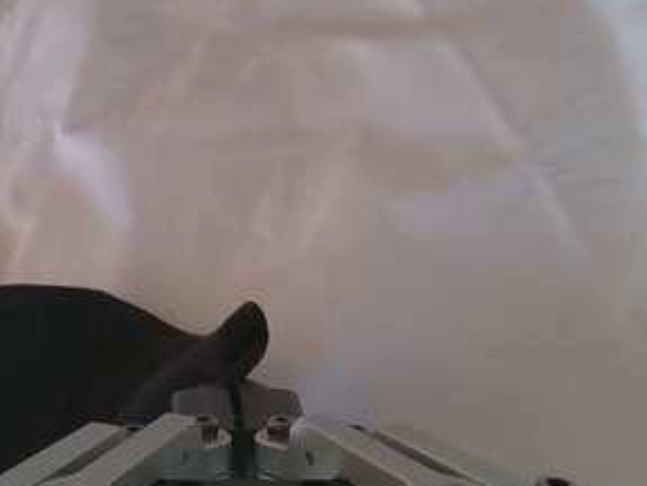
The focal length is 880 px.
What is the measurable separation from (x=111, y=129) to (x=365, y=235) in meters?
0.18

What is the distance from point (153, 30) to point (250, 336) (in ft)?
0.88

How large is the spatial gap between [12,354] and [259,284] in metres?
0.11

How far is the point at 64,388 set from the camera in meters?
0.35

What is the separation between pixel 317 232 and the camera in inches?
14.43

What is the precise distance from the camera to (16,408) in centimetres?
35.0

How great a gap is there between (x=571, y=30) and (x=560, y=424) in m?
0.18

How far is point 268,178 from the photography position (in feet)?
1.32

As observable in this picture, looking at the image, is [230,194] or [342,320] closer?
[342,320]

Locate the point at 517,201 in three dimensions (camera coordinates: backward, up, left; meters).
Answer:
(-0.335, 0.015, -0.069)

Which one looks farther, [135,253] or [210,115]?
[210,115]

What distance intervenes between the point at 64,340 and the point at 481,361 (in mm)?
169

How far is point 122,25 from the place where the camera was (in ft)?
1.75

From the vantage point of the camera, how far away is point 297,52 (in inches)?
17.87

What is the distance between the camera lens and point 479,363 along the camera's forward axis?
0.30 meters

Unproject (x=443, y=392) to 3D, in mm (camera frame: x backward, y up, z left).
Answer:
(-295, -48, -37)

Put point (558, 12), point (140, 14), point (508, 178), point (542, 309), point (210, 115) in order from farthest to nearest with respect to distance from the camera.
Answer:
point (140, 14), point (210, 115), point (558, 12), point (508, 178), point (542, 309)

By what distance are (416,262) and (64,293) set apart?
150mm

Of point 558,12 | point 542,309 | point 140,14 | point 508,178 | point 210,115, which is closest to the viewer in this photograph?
point 542,309

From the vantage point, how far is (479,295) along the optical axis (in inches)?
12.38

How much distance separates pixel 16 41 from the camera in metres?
0.59

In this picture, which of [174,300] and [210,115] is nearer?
[174,300]

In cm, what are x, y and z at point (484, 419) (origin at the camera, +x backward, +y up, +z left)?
(-28.3, -5.4, -4.8)
